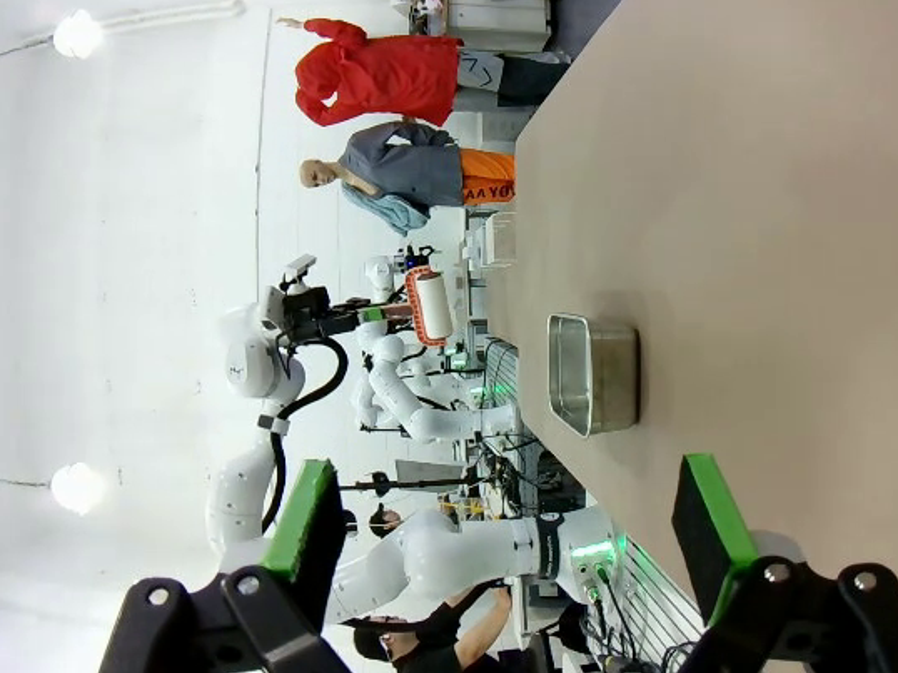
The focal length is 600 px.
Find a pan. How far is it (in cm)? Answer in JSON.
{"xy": [593, 374], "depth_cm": 58.4}
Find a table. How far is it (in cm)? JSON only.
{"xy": [818, 152], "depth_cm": 32.0}
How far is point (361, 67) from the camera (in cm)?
300.4
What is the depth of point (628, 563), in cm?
102.0
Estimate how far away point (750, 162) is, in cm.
39.4
